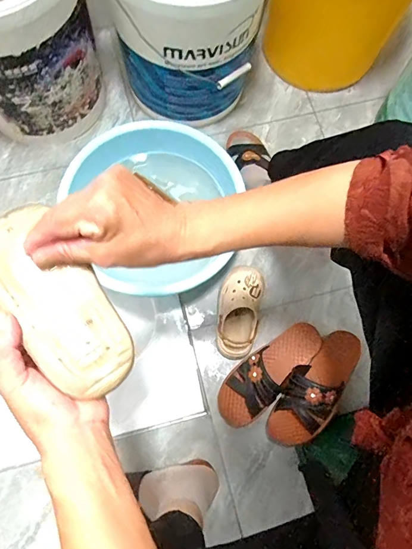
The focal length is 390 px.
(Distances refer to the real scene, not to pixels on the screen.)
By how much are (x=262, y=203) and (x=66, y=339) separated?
187mm

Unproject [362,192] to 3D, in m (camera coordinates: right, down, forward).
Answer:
(0.121, -0.063, 0.297)

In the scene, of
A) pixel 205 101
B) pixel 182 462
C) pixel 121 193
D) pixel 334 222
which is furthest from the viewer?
pixel 205 101

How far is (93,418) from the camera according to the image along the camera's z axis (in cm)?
30.1

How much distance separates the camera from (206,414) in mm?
701

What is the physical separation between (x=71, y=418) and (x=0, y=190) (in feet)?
2.11

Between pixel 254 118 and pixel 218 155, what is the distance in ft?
0.68

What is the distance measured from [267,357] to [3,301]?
0.52 m

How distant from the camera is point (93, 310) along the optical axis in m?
0.31

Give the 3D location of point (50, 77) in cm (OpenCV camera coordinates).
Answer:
(-26.1, -33.0, 64.6)

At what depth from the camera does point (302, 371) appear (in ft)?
2.33

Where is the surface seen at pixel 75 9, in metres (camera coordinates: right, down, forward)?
(-0.202, -0.409, 0.596)

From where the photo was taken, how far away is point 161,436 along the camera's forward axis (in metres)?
0.69

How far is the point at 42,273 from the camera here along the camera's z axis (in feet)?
1.00

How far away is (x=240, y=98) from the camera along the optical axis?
854 millimetres

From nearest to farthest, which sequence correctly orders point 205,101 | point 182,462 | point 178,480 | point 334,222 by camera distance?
1. point 334,222
2. point 178,480
3. point 182,462
4. point 205,101

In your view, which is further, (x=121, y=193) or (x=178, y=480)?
(x=178, y=480)

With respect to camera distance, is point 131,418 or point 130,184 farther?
point 131,418

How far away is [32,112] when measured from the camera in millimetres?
699

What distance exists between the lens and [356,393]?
0.64m

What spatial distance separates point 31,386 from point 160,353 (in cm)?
46.1

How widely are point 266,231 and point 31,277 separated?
190 mm

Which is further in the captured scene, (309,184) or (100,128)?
(100,128)
